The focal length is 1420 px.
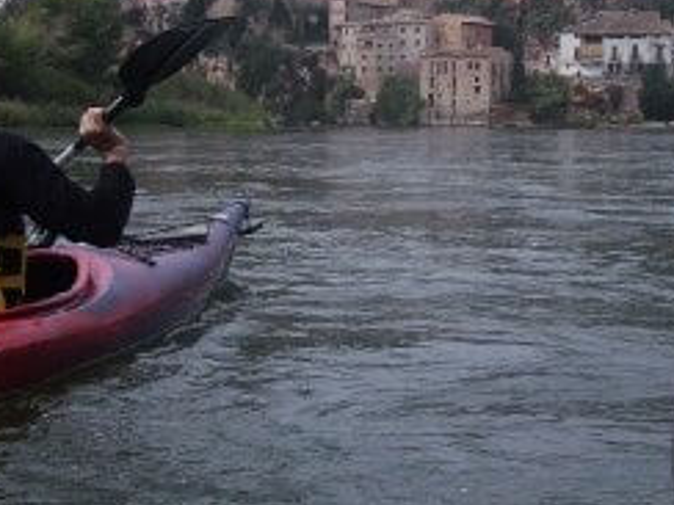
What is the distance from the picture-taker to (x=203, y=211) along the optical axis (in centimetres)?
1820

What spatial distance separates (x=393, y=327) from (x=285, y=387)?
215 centimetres

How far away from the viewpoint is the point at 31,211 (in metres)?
6.45

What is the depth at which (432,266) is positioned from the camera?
13.2 m

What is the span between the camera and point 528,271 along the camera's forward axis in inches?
501

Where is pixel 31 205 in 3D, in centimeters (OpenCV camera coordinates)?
(-134, -21, 644)

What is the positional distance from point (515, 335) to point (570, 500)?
12.6 ft

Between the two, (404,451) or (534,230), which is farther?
(534,230)

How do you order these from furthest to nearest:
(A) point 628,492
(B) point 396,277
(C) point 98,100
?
(C) point 98,100
(B) point 396,277
(A) point 628,492

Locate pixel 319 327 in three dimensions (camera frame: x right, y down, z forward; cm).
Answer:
(-11, 49, 958)

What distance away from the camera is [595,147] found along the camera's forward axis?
56551 millimetres

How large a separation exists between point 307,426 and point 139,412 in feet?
2.69

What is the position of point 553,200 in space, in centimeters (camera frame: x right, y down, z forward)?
(350, -84, 2277)

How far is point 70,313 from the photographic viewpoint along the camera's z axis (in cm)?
739

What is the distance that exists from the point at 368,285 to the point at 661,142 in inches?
2280

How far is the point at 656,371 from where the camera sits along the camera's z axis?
807 centimetres

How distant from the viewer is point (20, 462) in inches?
234

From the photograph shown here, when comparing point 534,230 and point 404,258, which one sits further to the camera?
point 534,230

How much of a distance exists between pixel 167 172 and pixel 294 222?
1123 centimetres

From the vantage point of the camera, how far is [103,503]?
5386mm

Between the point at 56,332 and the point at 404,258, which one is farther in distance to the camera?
the point at 404,258

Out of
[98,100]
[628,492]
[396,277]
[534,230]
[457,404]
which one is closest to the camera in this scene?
[628,492]

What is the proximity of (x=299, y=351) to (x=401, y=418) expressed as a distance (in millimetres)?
1866
